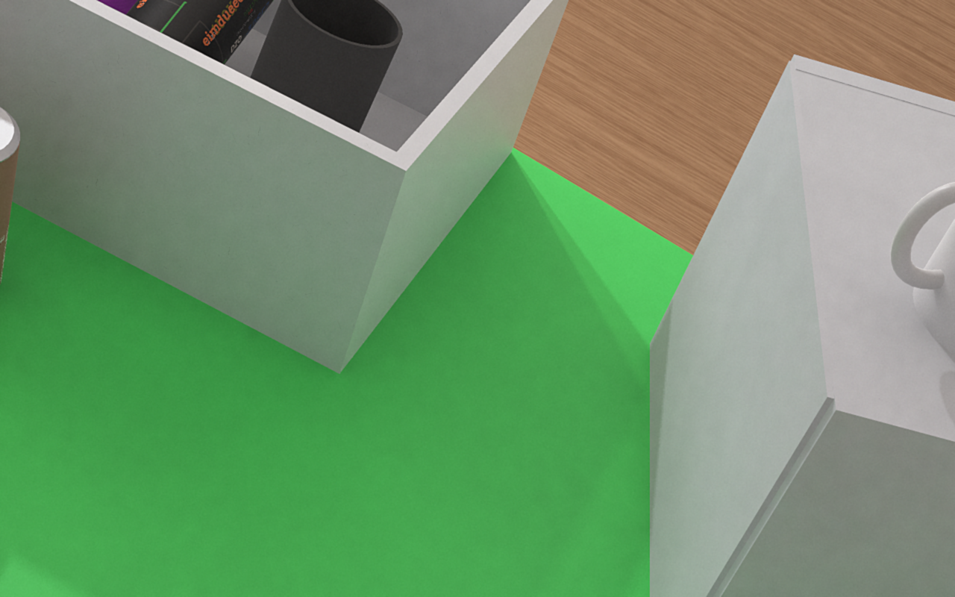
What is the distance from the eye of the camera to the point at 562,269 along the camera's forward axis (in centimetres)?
122.3

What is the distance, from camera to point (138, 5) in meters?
1.161

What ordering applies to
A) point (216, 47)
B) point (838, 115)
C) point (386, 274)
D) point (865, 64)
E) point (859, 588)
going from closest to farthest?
point (859, 588)
point (838, 115)
point (386, 274)
point (216, 47)
point (865, 64)

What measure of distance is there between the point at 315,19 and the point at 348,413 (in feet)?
0.911

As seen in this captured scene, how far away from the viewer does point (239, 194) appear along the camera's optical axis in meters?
1.032

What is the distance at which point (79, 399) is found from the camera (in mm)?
1006

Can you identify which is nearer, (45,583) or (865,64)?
(45,583)

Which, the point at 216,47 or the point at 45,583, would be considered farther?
the point at 216,47

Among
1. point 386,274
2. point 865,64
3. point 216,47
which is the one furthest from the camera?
point 865,64

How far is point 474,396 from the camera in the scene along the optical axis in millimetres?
1102

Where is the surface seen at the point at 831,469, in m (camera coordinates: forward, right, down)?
(0.831, 0.173, 0.084)

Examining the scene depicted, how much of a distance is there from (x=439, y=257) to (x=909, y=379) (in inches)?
17.13

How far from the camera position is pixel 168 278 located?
1095mm

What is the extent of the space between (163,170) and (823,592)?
46.8cm

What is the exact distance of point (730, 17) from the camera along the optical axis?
322.4 centimetres

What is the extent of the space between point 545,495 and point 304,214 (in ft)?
0.752

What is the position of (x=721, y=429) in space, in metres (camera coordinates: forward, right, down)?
(0.967, 0.139, 0.075)

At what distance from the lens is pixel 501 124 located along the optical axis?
1203mm

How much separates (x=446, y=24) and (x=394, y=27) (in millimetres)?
133

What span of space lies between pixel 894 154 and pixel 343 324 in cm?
34.8

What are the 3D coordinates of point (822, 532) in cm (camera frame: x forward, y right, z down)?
(86.0, 17.5, 11.8)

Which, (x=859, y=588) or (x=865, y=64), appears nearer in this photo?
(x=859, y=588)

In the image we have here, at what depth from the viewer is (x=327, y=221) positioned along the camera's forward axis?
3.334ft
